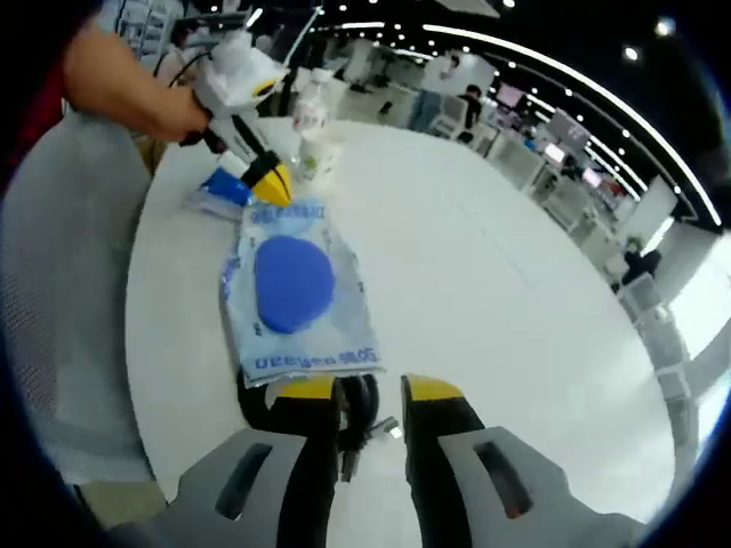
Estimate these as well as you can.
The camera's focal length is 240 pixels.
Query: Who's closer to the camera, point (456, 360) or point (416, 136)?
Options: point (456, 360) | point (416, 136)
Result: point (456, 360)
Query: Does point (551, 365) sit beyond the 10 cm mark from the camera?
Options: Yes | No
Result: Yes
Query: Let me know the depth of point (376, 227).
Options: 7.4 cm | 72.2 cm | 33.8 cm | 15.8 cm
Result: 33.8 cm
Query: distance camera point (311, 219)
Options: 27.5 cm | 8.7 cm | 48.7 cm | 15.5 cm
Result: 27.5 cm
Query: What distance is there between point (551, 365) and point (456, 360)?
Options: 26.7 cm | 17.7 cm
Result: 17.7 cm
